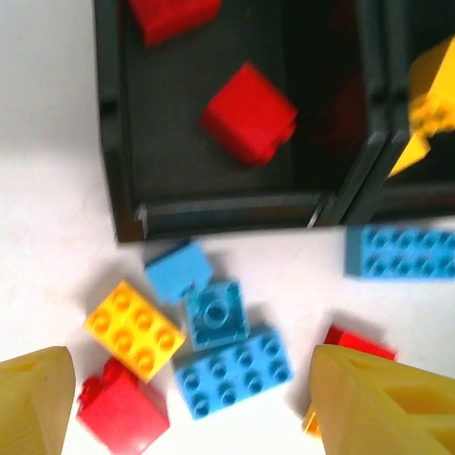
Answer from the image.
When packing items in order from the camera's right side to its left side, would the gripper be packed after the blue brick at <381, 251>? yes
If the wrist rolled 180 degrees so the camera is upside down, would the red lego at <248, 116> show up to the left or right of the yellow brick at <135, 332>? left
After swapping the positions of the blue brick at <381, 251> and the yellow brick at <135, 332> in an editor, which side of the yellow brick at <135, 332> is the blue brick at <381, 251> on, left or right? left
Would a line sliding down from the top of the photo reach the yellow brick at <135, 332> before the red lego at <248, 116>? no
